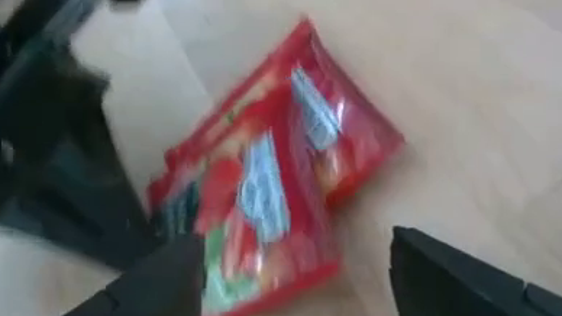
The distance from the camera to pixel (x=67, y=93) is 6.3 inches.
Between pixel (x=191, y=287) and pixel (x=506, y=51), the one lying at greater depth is pixel (x=506, y=51).
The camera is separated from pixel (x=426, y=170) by 5.1 inches.
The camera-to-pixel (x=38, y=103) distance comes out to 6.0 inches.
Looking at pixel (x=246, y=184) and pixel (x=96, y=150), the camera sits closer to pixel (x=246, y=184).
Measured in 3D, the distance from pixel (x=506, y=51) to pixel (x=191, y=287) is 4.1 inches.
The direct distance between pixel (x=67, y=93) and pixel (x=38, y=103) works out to 0.5 inches.
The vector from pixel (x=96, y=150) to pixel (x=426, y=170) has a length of 4.8 inches.
